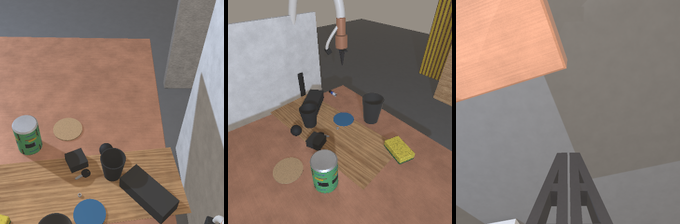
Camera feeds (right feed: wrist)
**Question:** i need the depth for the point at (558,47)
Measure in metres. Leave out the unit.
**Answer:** 0.186

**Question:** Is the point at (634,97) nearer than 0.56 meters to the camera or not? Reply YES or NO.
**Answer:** NO.

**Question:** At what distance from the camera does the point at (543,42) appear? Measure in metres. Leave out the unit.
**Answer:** 0.183

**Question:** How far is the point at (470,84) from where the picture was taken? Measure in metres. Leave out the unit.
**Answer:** 0.204

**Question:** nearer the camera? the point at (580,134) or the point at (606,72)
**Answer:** point at (606,72)

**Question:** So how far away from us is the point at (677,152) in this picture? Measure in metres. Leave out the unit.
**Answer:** 1.283

